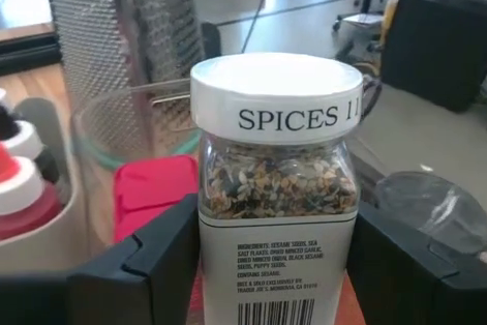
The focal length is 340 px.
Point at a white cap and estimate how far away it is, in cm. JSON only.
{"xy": [272, 97], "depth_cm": 6.8}
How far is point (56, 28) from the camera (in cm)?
26.0
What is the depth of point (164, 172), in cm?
18.5
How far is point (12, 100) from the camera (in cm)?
39.0
